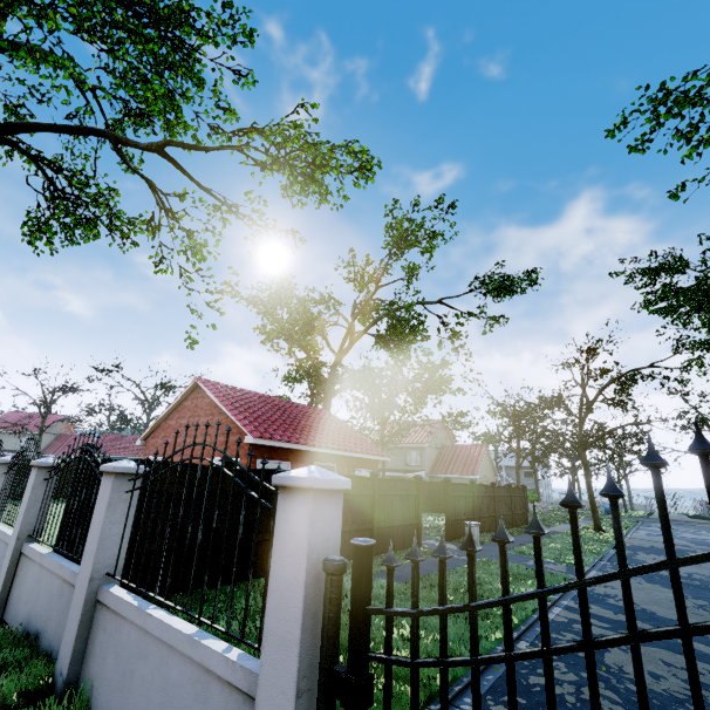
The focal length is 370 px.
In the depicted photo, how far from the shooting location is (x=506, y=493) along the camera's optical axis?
2271cm

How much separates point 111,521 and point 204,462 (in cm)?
1447

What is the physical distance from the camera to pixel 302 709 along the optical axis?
7.39 feet

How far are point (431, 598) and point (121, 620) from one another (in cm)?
634

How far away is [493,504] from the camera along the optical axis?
821 inches

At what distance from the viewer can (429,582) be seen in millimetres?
9040

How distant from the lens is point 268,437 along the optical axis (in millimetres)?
16246

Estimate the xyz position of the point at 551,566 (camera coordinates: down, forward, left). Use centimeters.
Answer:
(722, 1269, -666)

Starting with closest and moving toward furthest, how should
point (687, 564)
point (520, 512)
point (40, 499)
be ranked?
point (687, 564) → point (40, 499) → point (520, 512)

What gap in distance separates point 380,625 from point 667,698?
3920mm

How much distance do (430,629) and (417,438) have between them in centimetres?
3581

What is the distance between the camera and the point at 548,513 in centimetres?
3856

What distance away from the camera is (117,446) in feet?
179

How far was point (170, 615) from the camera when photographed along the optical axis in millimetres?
3493

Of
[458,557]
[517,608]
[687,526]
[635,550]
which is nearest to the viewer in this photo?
[517,608]

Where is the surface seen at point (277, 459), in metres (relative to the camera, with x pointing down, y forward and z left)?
(4.90, 17.29, 3.62)

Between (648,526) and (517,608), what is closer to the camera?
(517,608)

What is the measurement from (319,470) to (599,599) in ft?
34.3

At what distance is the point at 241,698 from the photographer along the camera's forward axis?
2.61 m

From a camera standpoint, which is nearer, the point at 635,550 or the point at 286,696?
the point at 286,696

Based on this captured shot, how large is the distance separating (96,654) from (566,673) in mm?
6126

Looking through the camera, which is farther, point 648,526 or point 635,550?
point 648,526

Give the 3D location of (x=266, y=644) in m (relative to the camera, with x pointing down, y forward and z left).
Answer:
(1.93, 2.46, 0.59)
